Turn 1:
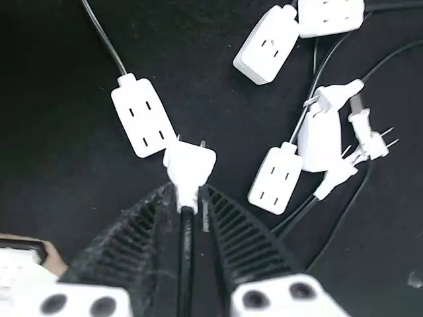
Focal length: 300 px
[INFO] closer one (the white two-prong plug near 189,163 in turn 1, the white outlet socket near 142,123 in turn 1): white two-prong plug
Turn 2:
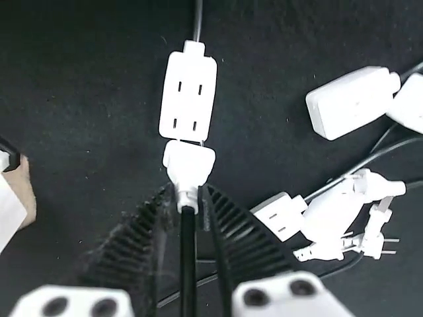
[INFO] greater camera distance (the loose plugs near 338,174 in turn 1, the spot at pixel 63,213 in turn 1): loose plugs near 338,174 in turn 1
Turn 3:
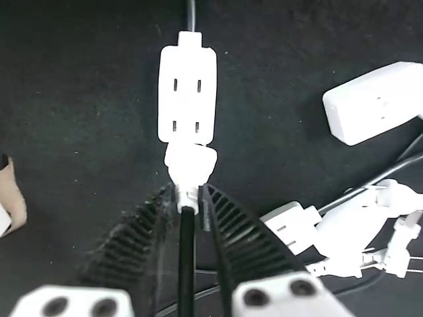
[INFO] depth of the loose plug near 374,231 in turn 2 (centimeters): 24
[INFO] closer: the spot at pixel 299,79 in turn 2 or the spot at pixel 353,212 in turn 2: spot at pixel 299,79 in turn 2
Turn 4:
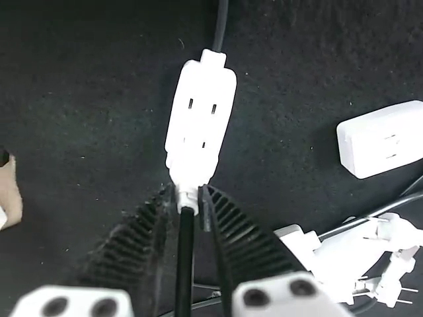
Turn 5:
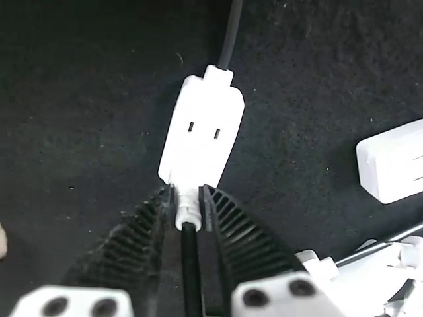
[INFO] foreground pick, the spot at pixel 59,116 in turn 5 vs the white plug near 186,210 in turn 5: white plug near 186,210 in turn 5
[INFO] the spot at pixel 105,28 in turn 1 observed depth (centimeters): 20
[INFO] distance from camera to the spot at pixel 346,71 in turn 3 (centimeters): 17
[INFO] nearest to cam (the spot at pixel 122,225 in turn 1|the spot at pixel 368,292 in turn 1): spot at pixel 122,225 in turn 1
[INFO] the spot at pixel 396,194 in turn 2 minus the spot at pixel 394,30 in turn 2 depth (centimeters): 4
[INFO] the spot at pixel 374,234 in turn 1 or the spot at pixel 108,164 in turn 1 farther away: spot at pixel 374,234 in turn 1
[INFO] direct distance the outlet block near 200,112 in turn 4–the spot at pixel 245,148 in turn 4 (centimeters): 5
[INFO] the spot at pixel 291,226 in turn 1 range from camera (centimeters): 27
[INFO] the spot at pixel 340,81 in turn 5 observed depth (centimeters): 14
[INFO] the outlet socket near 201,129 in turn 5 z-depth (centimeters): 14
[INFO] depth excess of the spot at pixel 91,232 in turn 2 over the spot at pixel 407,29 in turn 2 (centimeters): 4
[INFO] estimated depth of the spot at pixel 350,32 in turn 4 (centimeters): 15
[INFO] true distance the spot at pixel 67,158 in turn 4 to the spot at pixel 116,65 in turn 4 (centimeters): 7
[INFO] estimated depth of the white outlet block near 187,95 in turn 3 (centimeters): 15
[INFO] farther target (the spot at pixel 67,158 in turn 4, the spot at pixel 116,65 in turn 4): spot at pixel 67,158 in turn 4
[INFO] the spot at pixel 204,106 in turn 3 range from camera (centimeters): 15
